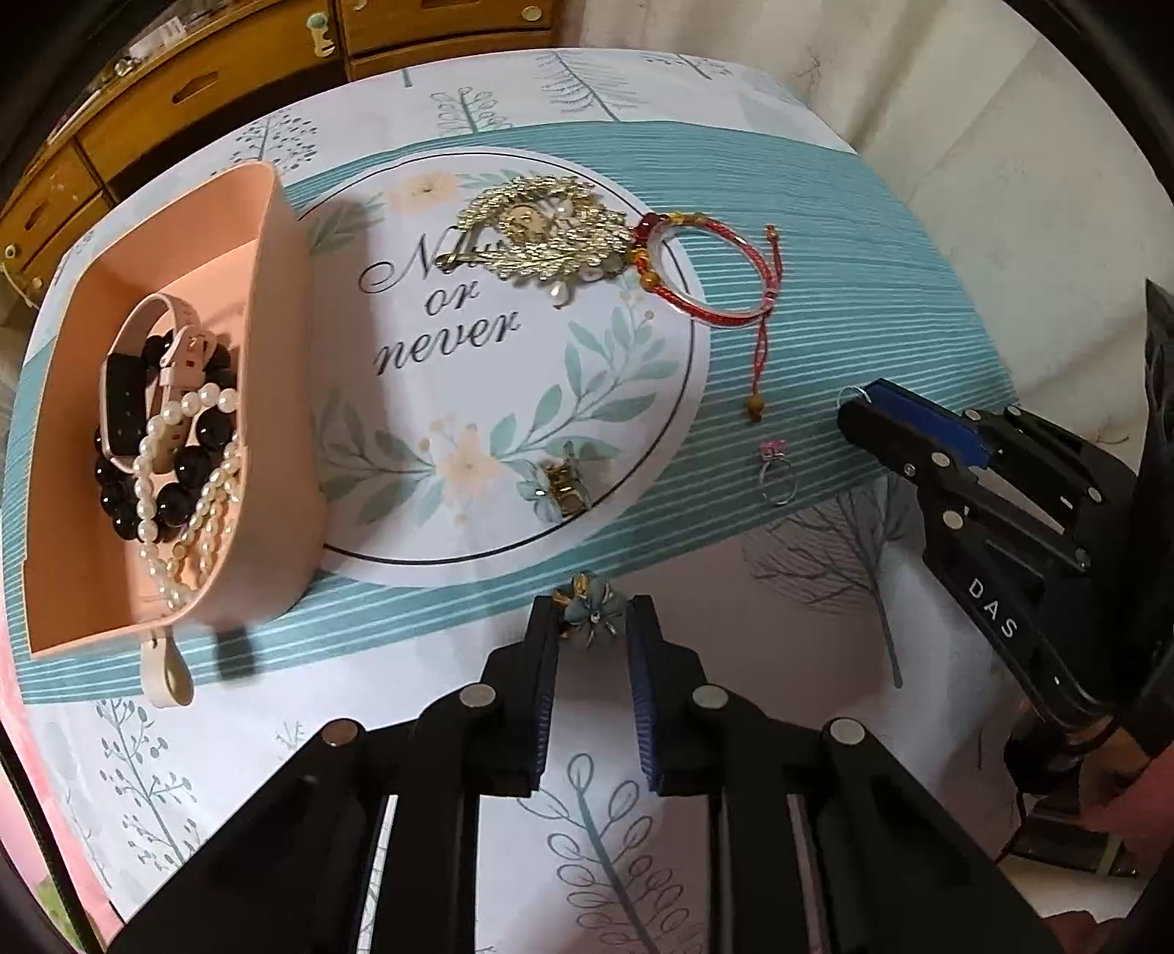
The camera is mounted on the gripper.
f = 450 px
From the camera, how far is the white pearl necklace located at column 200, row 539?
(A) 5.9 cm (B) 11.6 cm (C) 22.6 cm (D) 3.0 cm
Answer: B
